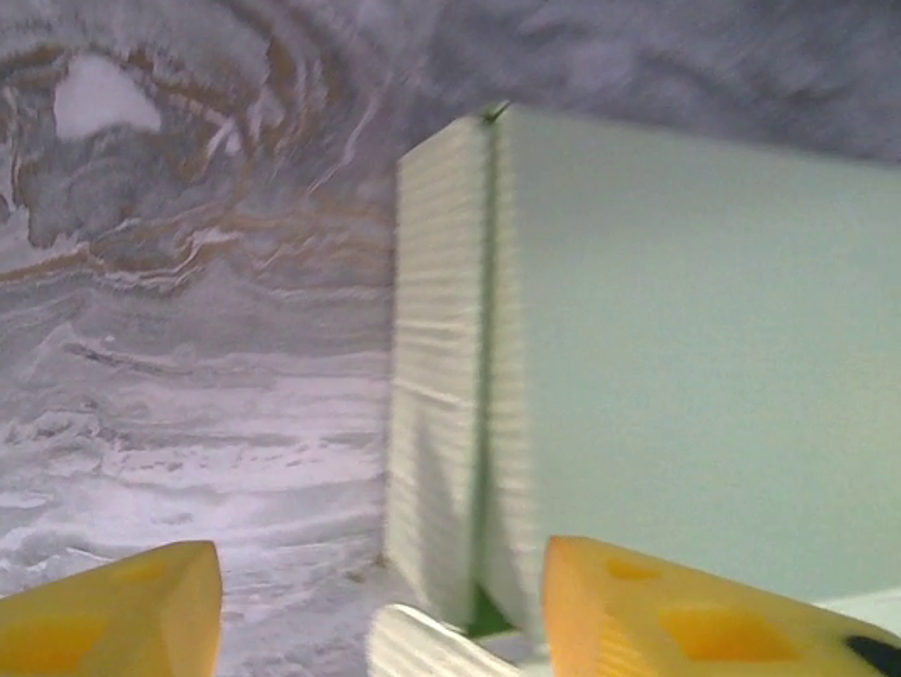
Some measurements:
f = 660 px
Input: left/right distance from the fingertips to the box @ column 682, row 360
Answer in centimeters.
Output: 6.1 to the right
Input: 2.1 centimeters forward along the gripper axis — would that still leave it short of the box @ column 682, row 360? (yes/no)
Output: Yes
